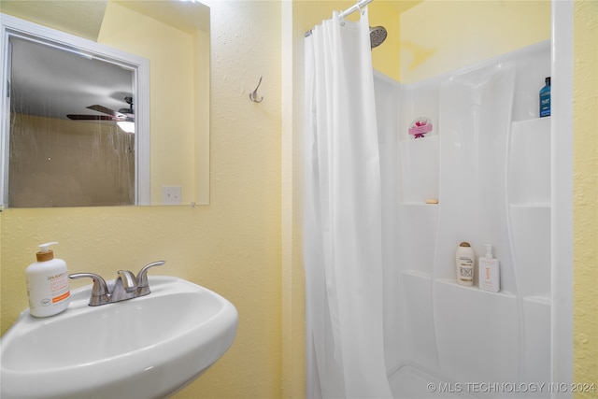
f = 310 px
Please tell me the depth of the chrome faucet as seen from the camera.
About 0.89 m from the camera.
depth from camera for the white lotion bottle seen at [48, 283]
0.76 m from the camera.
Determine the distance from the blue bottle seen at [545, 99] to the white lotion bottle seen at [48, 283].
About 1.90 m.
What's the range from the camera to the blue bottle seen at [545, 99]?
Roughly 1.34 m from the viewpoint.
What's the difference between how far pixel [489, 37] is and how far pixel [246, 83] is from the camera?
By about 0.34 m.
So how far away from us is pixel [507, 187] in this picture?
Close to 1.44 m.
